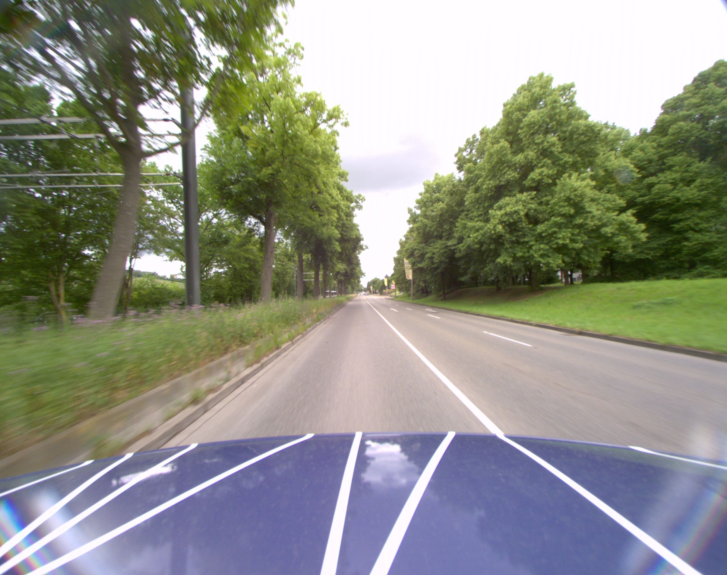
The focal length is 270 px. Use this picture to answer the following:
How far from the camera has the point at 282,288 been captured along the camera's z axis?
2416 inches

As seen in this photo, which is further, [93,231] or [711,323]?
[93,231]

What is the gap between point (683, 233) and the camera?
2356cm

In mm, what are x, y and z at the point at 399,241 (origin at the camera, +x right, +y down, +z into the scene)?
(7210, -9166, 55105)

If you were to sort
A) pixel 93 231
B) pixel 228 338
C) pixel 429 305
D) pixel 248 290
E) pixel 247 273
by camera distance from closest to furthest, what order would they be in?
pixel 228 338, pixel 93 231, pixel 429 305, pixel 247 273, pixel 248 290

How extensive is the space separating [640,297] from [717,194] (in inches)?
825

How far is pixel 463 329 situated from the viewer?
12.1 m

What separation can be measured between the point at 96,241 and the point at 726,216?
45.7m

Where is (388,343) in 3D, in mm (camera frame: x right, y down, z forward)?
(795, 1848, 8920)

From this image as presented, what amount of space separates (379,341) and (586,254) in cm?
1708

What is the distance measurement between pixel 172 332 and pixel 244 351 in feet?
5.35

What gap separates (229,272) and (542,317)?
43878 mm

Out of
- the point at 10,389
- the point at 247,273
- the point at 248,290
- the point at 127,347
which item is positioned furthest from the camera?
the point at 248,290

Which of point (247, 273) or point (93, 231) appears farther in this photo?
point (247, 273)

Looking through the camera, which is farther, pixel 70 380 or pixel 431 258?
pixel 431 258

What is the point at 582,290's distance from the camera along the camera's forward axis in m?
18.2

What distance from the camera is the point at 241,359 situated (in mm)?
5893

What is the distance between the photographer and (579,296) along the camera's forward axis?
55.5 feet

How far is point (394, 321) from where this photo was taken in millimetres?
15997

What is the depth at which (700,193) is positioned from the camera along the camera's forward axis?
897 inches

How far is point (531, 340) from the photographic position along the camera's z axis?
9360mm

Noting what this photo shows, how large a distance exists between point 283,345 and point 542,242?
729 inches

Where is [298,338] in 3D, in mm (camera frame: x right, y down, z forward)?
(-2338, 1826, 9702)
